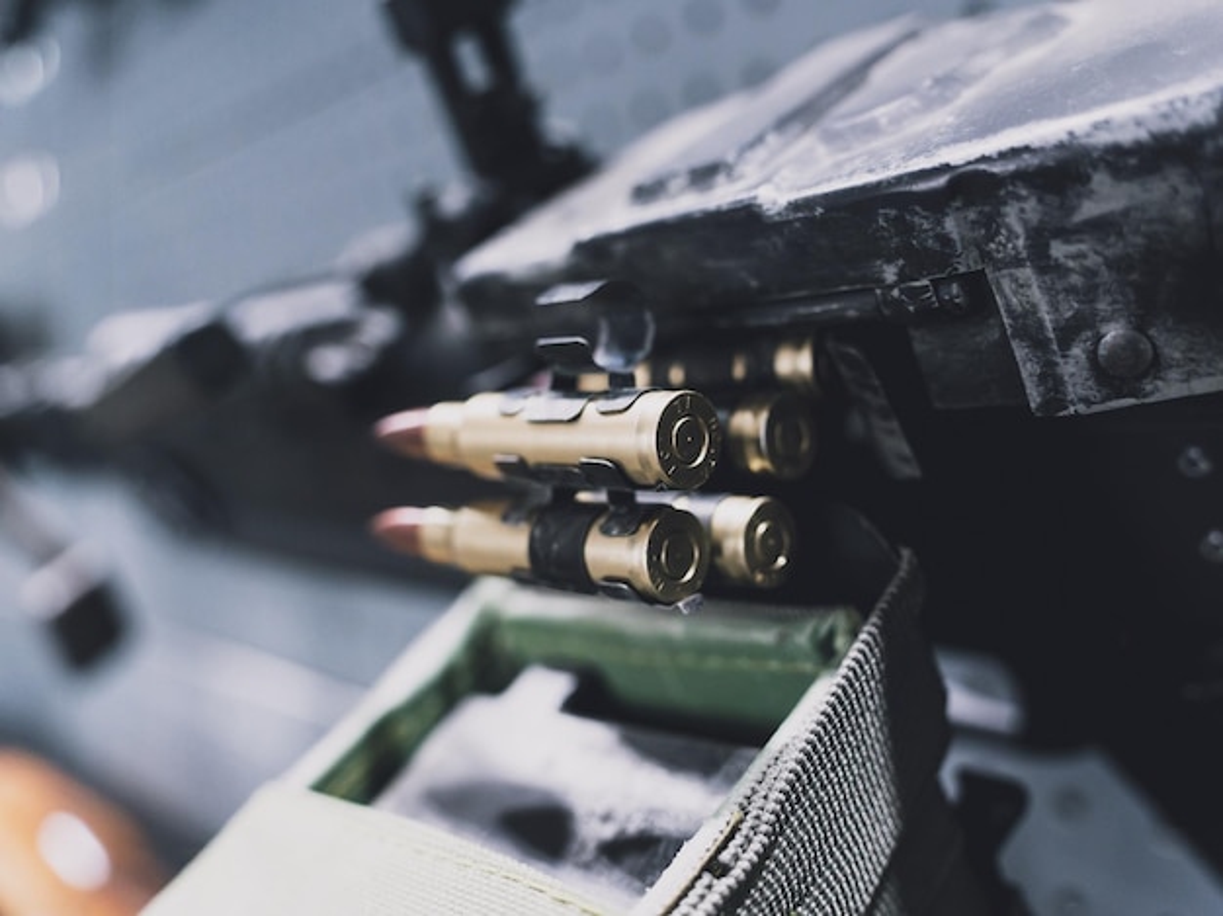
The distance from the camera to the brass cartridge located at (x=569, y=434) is one hundred sixty-eight millimetres.
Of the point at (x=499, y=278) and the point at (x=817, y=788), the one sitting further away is the point at (x=499, y=278).
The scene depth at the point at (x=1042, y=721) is two hundred eleven millimetres.
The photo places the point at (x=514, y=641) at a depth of two hundred two millimetres.
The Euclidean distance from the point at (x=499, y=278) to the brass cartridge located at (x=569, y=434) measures forty millimetres.
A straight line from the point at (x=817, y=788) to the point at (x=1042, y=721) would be sixty-seven millimetres long.
